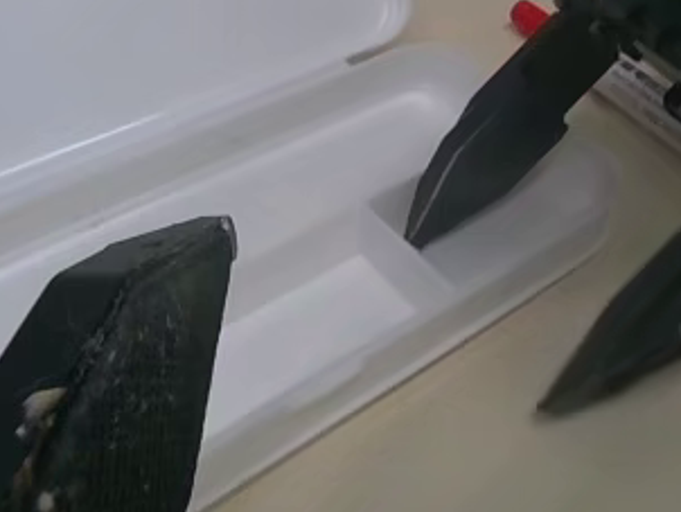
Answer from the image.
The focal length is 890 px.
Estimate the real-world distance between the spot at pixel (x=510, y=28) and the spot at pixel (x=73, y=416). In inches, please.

Around 10.7 in, point to point.

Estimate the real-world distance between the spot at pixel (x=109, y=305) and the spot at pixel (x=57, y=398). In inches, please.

Around 0.4 in, point to point.

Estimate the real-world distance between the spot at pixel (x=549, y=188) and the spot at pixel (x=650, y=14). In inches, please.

Around 2.8 in, point to point.

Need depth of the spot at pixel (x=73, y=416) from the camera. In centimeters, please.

Estimated at 6.7 cm.

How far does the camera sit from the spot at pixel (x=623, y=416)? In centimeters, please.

The spot at pixel (x=623, y=416) sits about 19.2 cm away.

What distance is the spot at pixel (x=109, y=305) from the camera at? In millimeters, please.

76 mm or so.

